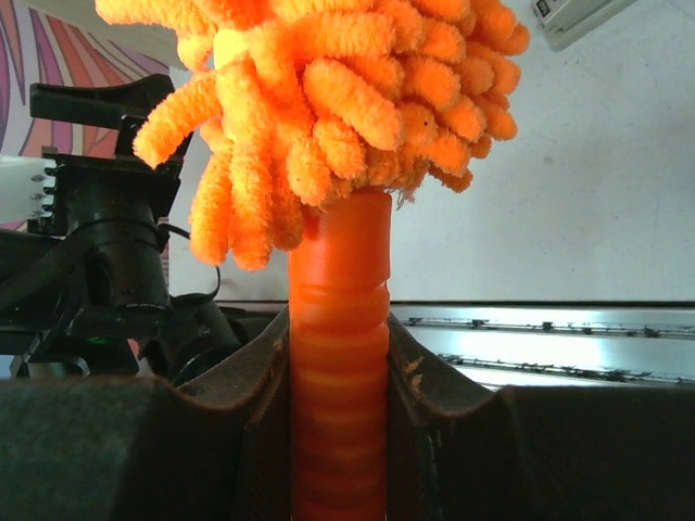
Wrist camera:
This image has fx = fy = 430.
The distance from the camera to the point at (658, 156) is 27.0 centimetres.
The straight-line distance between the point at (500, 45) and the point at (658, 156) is 23.7 centimetres.
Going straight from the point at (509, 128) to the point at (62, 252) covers 24.6 centimetres.
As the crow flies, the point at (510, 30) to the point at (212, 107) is 6.9 centimetres.
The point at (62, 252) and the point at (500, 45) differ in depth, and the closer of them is the point at (500, 45).
